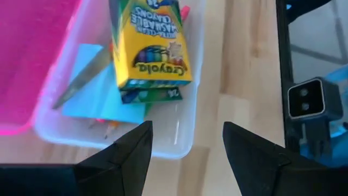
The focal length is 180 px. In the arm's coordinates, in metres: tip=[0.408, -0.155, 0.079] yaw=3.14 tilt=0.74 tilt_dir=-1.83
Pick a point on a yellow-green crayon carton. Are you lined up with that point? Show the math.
Yellow-green crayon carton: pixel (152, 49)
Spot straight below the gripper: (164, 146)
Error right in the picture ≈ -0.024 m
Error up in the picture ≈ 0.075 m
Picture right, in the arm's axes = (cos(yaw), sin(yaw)) = (cos(3.14), sin(3.14)) = (-1.000, 0.002)
Picture up, in the arm's axes = (-sin(yaw), cos(yaw)) = (-0.002, -1.000)
Move = error right * picture right + error up * picture up = -0.024 * (-1.000, 0.002) + 0.075 * (-0.002, -1.000) = (0.024, -0.075) m
Target = tip + move = (0.408, -0.155) + (0.024, -0.075) = (0.432, -0.230) m
Length of the move = sqrt(0.024^2 + (-0.075)^2) = 0.079 m
Lined up (within 0.02 m)? 0.079 >= 0.02, so no
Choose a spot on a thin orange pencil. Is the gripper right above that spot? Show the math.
Thin orange pencil: pixel (109, 128)
Spot straight below the gripper: (164, 146)
Error right in the picture ≈ -0.062 m
Error up in the picture ≈ 0.017 m
Picture right, in the arm's axes = (cos(yaw), sin(yaw)) = (cos(3.14), sin(3.14)) = (-1.000, 0.002)
Picture up, in the arm's axes = (-sin(yaw), cos(yaw)) = (-0.002, -1.000)
Move = error right * picture right + error up * picture up = -0.062 * (-1.000, 0.002) + 0.017 * (-0.002, -1.000) = (0.062, -0.017) m
Target = tip + move = (0.408, -0.155) + (0.062, -0.017) = (0.470, -0.172) m
Length of the move = sqrt(0.062^2 + (-0.017)^2) = 0.064 m
Lined up (within 0.02 m)? 0.064 >= 0.02, so no
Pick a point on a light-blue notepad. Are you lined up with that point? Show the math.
Light-blue notepad: pixel (95, 98)
Spot straight below the gripper: (164, 146)
Error right in the picture ≈ -0.071 m
Error up in the picture ≈ 0.037 m
Picture right, in the arm's axes = (cos(yaw), sin(yaw)) = (cos(3.14), sin(3.14)) = (-1.000, 0.002)
Picture up, in the arm's axes = (-sin(yaw), cos(yaw)) = (-0.002, -1.000)
Move = error right * picture right + error up * picture up = -0.071 * (-1.000, 0.002) + 0.037 * (-0.002, -1.000) = (0.071, -0.037) m
Target = tip + move = (0.408, -0.155) + (0.071, -0.037) = (0.479, -0.192) m
Length of the move = sqrt(0.071^2 + (-0.037)^2) = 0.080 m
Lined up (within 0.02 m)? 0.080 >= 0.02, so no
